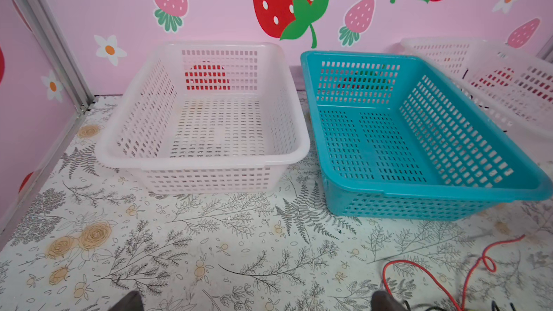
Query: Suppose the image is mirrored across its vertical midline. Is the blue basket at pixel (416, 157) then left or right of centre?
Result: left
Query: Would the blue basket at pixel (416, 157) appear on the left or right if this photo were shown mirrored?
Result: left
